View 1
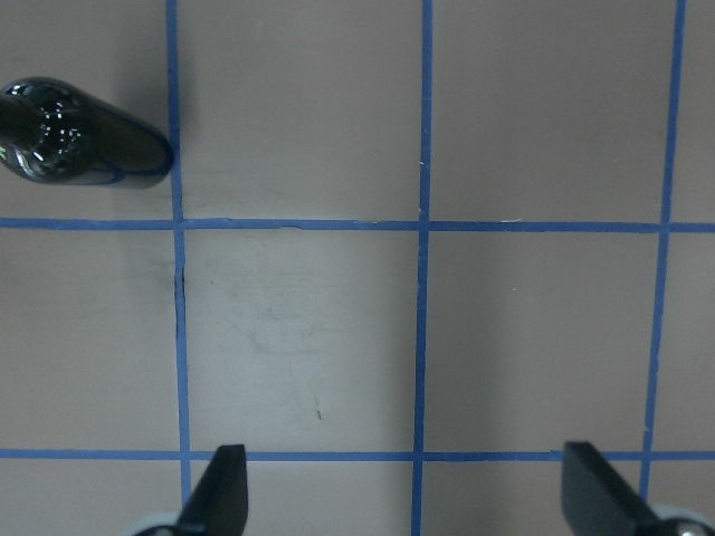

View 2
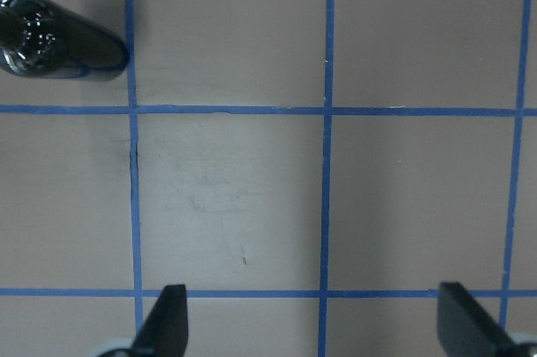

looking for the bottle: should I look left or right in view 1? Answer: left
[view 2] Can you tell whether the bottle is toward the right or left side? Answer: left
